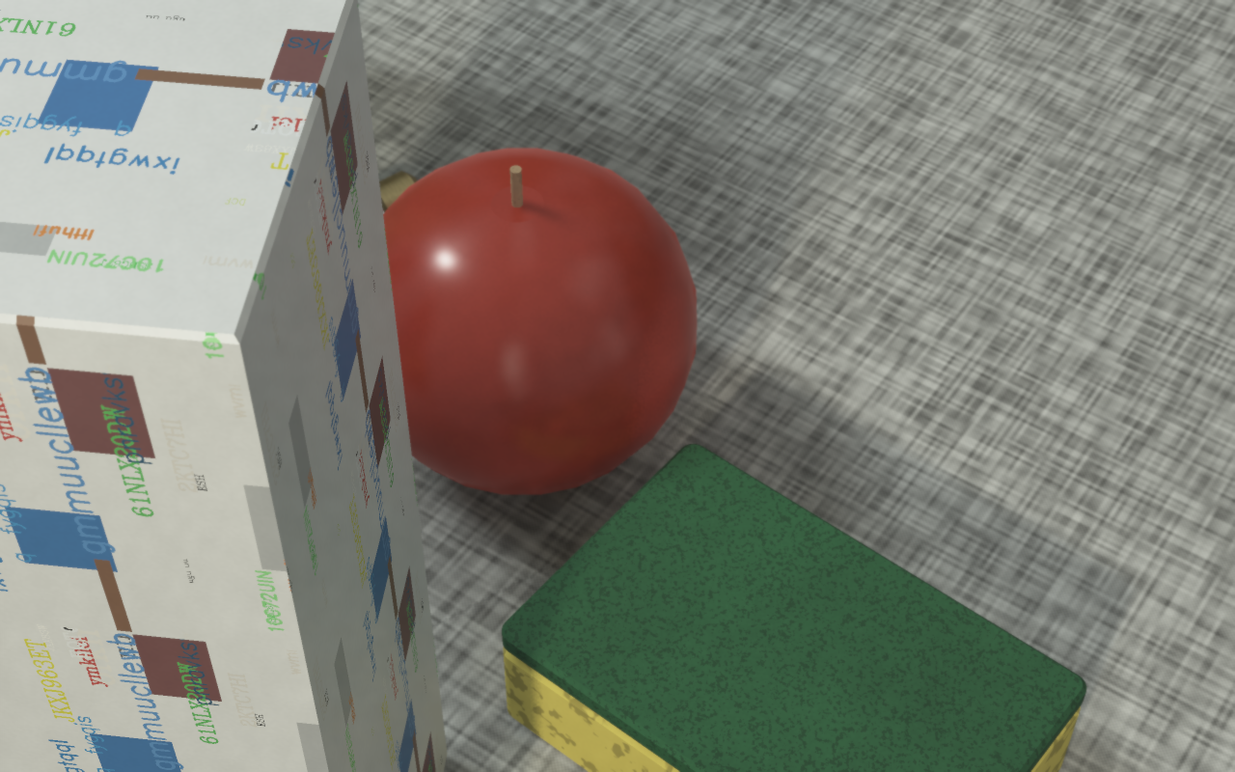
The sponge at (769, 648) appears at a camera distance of 40.9 cm.
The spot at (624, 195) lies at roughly 44.6 cm from the camera.
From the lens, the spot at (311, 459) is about 27.4 cm away.
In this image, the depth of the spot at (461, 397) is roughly 42.8 cm.
